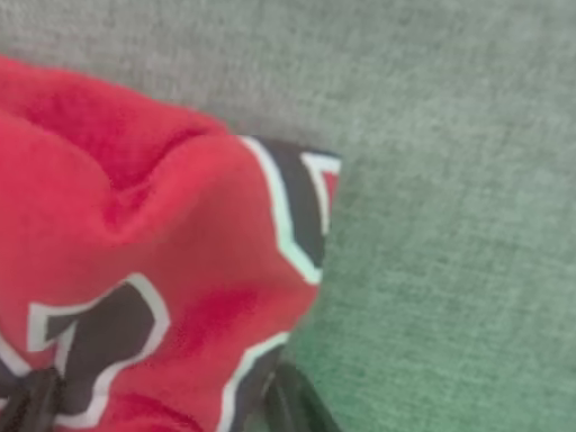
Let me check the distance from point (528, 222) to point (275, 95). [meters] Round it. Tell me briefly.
The segment joining point (528, 222) and point (275, 95) has a length of 0.05 meters.
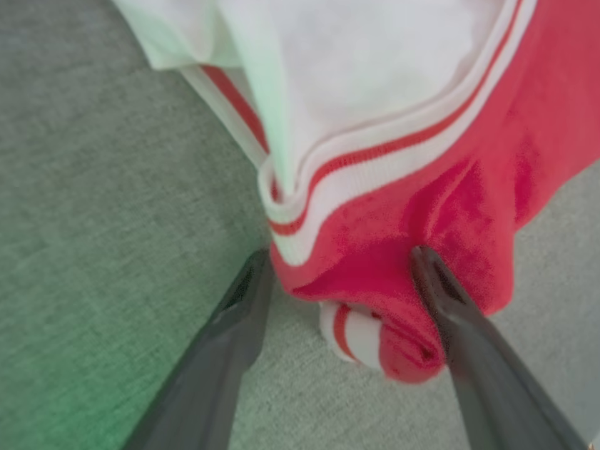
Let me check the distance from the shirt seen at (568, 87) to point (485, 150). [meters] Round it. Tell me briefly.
The segment joining the shirt seen at (568, 87) and point (485, 150) has a length of 0.06 meters.
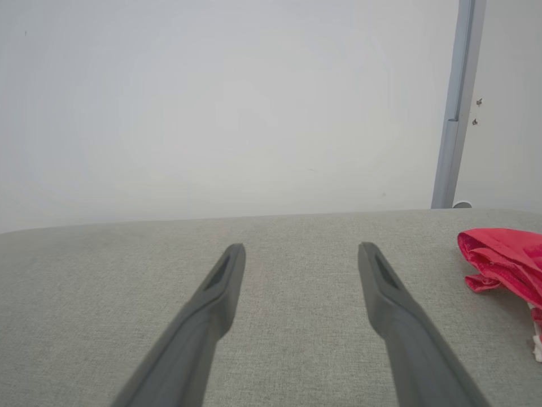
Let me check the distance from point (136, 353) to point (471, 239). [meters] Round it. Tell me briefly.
The segment joining point (136, 353) and point (471, 239) has a length of 0.35 meters.
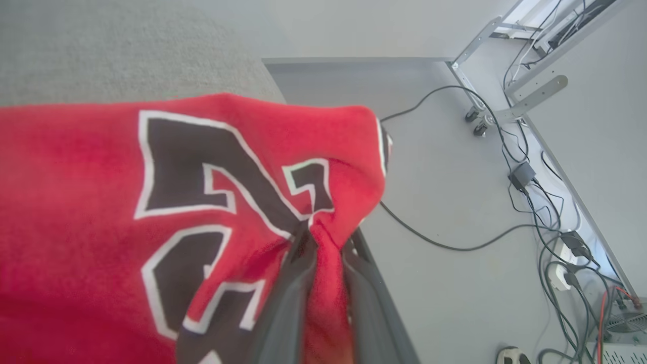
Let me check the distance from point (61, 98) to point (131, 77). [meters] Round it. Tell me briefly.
The segment joining point (61, 98) and point (131, 77) has a length of 0.05 meters.
